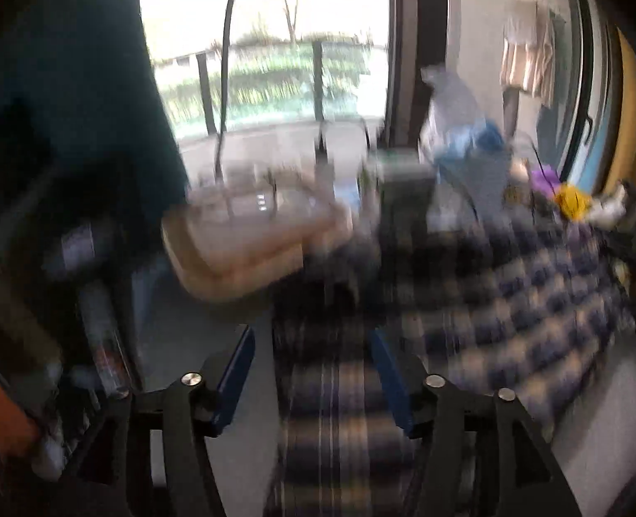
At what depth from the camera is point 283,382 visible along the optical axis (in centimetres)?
17.2

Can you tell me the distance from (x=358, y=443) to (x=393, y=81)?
0.462 metres

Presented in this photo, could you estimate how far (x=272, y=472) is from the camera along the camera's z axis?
122 millimetres

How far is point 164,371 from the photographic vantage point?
17.1cm

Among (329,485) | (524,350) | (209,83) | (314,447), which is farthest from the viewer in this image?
(209,83)

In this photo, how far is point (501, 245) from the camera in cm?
25.8

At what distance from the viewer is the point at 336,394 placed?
15.9 centimetres

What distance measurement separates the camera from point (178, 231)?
0.197 m

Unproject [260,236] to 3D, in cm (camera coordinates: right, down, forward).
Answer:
(-4.8, -1.9, 20.7)

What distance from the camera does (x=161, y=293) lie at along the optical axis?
0.233 m

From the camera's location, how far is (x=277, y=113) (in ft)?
5.305

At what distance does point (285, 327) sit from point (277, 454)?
103mm

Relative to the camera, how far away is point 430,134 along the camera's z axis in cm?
30.1

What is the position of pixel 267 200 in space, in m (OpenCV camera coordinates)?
(-0.049, -0.056, 0.240)

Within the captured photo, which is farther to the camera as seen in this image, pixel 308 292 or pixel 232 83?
pixel 232 83

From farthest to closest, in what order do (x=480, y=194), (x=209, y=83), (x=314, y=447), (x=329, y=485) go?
1. (x=209, y=83)
2. (x=480, y=194)
3. (x=314, y=447)
4. (x=329, y=485)

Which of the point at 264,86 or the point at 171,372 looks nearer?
the point at 171,372

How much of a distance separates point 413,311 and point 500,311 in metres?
0.092

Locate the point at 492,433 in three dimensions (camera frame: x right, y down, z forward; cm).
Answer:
(5.2, 5.0, 4.8)

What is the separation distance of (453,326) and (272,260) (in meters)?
0.161

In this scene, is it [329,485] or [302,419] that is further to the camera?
[302,419]

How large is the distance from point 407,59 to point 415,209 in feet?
0.864

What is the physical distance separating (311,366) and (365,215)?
145mm
